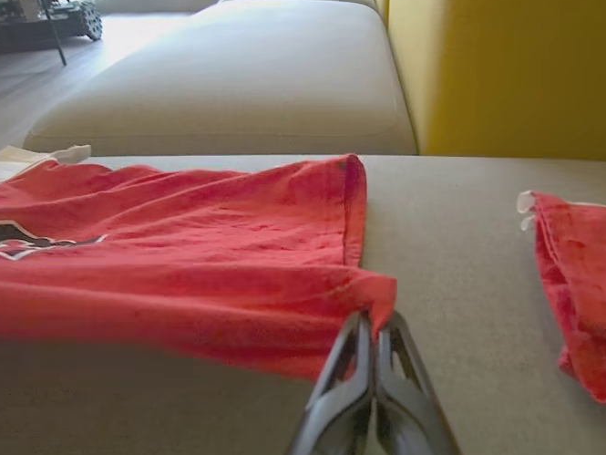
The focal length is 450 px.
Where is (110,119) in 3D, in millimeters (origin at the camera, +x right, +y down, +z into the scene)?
(-255, -142, 670)

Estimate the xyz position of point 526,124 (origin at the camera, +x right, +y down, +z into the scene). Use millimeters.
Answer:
(281, -131, 553)

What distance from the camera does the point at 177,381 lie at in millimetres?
222

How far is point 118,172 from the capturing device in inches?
14.58

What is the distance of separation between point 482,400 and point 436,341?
40 mm

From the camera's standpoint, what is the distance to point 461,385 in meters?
0.20

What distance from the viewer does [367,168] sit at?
41.7 centimetres

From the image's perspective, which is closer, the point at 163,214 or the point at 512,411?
the point at 512,411

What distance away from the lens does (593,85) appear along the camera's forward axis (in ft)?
1.67

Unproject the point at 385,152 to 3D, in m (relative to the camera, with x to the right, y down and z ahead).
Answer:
(0.118, -0.106, 0.649)

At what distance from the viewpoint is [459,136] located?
0.59m

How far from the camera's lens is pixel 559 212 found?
0.24m

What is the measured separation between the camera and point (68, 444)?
0.660 ft

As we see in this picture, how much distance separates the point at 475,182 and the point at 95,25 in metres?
3.08

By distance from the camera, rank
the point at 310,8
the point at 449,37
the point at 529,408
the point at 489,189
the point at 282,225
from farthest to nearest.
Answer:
the point at 310,8, the point at 449,37, the point at 489,189, the point at 282,225, the point at 529,408

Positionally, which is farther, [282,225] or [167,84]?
[167,84]

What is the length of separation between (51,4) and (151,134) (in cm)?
274.9

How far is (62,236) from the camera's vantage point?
0.963 feet

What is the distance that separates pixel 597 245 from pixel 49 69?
8.689 ft

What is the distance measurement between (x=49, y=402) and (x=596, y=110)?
0.61 meters

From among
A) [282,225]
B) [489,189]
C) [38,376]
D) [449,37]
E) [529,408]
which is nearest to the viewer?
[529,408]

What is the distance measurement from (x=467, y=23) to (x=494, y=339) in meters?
0.44

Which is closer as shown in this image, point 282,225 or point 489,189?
point 282,225
